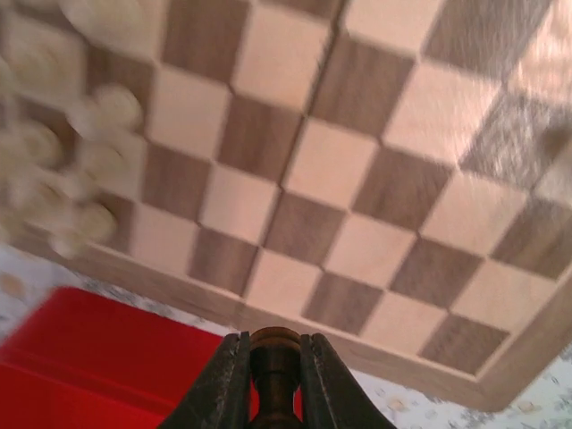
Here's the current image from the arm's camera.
the spot at (564, 346) depth estimate: 17.8 centimetres
estimated depth of the spot at (178, 224): 17.3 centimetres
distance camera to the spot at (73, 63): 14.6 centimetres
range to the spot at (468, 87): 13.3 centimetres
distance between the spot at (197, 261) and the spot at (166, 246): 1.6 centimetres
more distant: the spot at (347, 180) or the spot at (166, 246): The spot at (166, 246)
the spot at (197, 261) distance from lens: 18.1 centimetres
